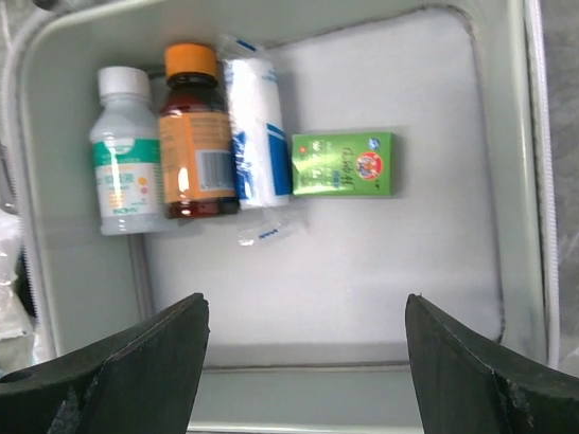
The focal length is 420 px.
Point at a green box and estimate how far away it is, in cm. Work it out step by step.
Location: (344, 163)
Opposite edges: (292, 164), (392, 164)
Span in pixels = 392 - 292 = 100 px
Physical span ≈ 5.7 cm
Distance = focal length * physical span / span in pixels = 420 * 5.7 / 100 = 23.9 cm
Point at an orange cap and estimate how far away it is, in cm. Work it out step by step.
Location: (191, 59)
Opposite edges: (165, 61), (215, 59)
Span in pixels = sqrt((215 - 165)^2 + (61 - 59)^2) = 50 px
Physical span ≈ 2.8 cm
Distance = focal length * physical span / span in pixels = 420 * 2.8 / 50 = 23.5 cm
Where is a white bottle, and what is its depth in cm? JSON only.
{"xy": [123, 148], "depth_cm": 24.1}
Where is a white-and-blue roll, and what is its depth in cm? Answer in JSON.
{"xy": [255, 121], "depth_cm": 23.0}
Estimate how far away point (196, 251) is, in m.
0.283
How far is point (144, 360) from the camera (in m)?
0.095
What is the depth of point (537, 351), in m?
0.167
